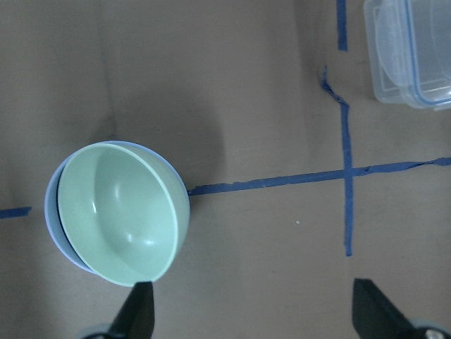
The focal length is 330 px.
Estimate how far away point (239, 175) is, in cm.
36.7
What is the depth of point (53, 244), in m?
0.371
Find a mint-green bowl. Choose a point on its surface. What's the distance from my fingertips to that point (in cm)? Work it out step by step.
Where the fingertips would meet: at (251, 290), depth ≈ 16.0 cm
Mint-green bowl: at (124, 203), depth ≈ 35.3 cm
Ahead = object depth - fingertip depth = 35.3 - 16.0 = 19.3 cm
Right of the fingertips ≈ -12.5 cm
Down from the fingertips ≈ -2.1 cm
Distance = √(ahead² + right² + down²) = √(19.3² + (-12.5)² + (-2.1)²) = 23.1 cm
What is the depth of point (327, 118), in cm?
36.2
